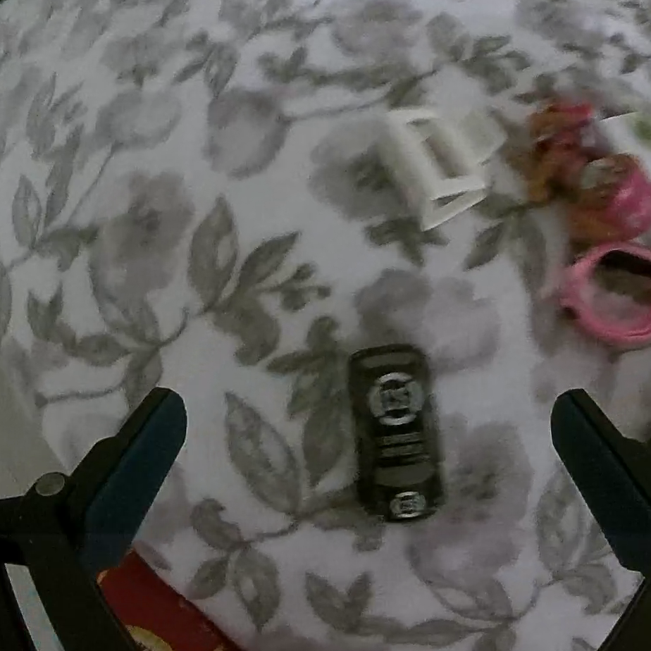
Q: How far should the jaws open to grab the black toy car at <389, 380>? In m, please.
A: 0.037 metres
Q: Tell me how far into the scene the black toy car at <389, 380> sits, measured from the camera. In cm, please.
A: 18.9 centimetres
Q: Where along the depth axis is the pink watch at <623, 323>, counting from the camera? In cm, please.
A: 20.4 centimetres
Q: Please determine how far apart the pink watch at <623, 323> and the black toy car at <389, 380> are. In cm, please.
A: 13.1 centimetres
